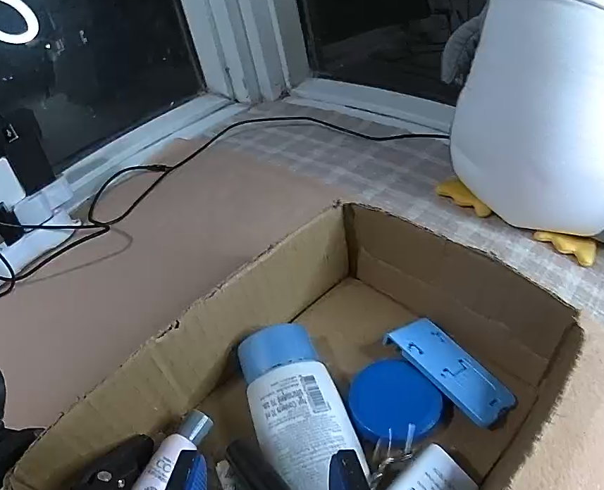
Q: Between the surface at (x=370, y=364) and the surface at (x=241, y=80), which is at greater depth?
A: The surface at (x=241, y=80)
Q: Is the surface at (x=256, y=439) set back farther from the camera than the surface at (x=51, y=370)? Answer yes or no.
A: No
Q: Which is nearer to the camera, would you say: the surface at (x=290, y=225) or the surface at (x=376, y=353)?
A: The surface at (x=376, y=353)
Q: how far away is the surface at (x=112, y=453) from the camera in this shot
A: 7.5 inches
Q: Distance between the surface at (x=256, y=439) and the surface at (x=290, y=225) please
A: 7.8 inches
